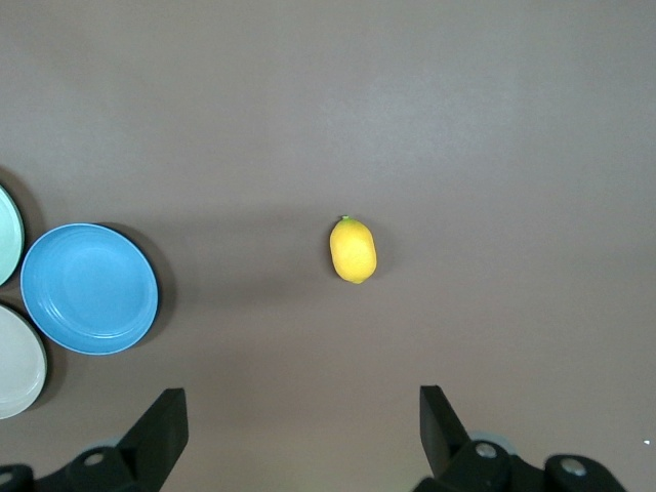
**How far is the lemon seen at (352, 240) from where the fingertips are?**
36.0 centimeters

